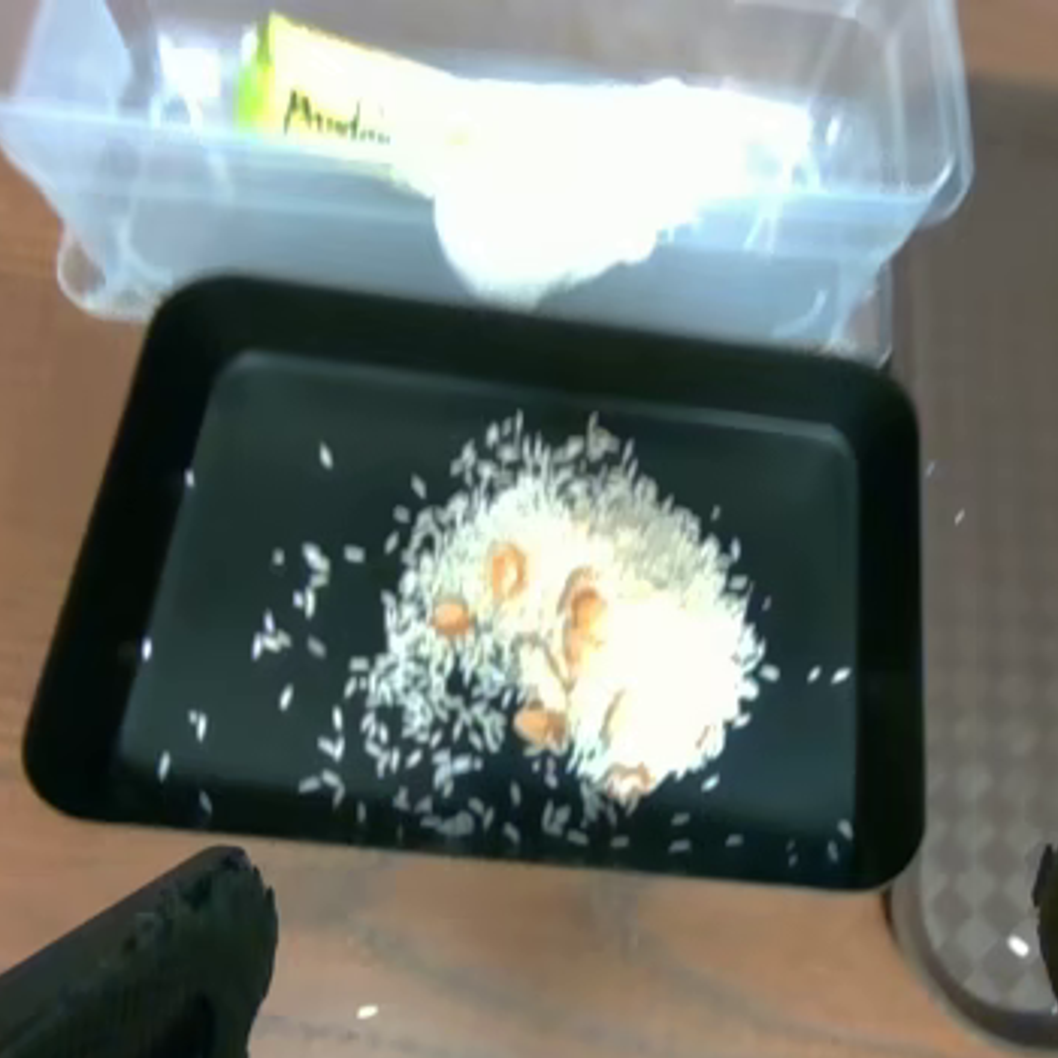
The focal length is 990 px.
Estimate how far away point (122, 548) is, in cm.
31.9
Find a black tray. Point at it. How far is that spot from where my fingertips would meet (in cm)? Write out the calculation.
Where the fingertips would meet: pixel (636, 893), depth ≈ 9.5 cm
Black tray: pixel (291, 373), depth ≈ 37.1 cm
Ahead = object depth - fingertip depth = 37.1 - 9.5 = 27.6 cm
Right of the fingertips ≈ -13.3 cm
Down from the fingertips ≈ -9.9 cm
Total distance = √(ahead² + right² + down²) = √(27.6² + (-13.3)² + (-9.9)²) = 32.2 cm
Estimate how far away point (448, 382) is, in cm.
37.6
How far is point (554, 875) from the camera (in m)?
0.322
